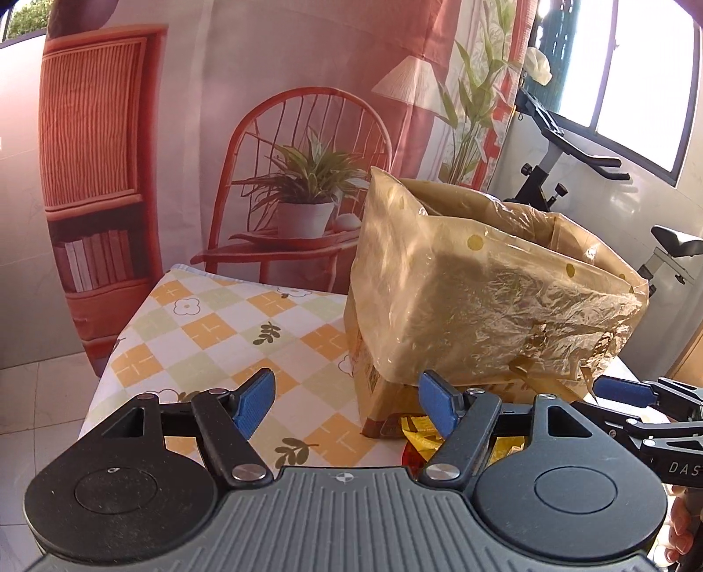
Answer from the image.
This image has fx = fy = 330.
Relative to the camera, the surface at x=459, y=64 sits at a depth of 0.65 m.
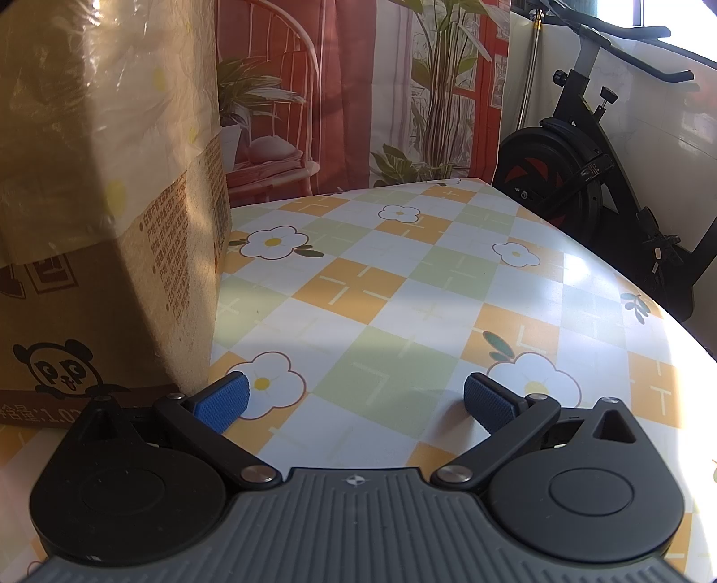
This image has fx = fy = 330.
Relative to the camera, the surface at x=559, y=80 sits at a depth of 0.71 m.
